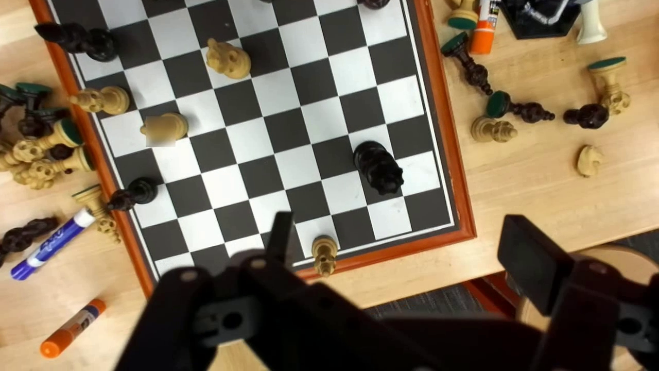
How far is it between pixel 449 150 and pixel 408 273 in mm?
149

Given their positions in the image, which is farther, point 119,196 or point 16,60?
point 16,60

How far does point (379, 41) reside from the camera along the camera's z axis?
0.371m

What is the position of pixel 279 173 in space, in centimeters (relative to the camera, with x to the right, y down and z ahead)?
(-5.2, -1.3, 39.3)

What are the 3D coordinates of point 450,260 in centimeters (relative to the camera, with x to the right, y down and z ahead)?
(13.8, 8.6, 43.2)

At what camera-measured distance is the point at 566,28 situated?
36.8 cm

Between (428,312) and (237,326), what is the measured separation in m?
1.510

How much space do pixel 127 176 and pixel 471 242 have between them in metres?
0.378

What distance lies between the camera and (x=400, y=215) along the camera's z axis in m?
0.405

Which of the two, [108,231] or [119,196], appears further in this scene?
[108,231]

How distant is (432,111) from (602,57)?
180 millimetres

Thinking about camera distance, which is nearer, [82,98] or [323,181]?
[82,98]

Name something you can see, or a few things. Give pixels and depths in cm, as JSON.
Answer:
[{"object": "orange glue stick", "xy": [73, 328], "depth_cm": 38.8}, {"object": "blue-purple marker", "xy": [53, 244], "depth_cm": 40.5}, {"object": "worktop", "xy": [525, 181], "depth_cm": 40.5}, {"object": "chess board", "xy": [453, 155], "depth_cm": 39.5}]

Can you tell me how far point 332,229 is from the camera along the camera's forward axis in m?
0.406

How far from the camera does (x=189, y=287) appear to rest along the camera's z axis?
10.0 centimetres

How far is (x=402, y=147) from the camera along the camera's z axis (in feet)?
1.282

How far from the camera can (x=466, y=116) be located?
39.4 centimetres

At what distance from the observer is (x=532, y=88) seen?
390mm
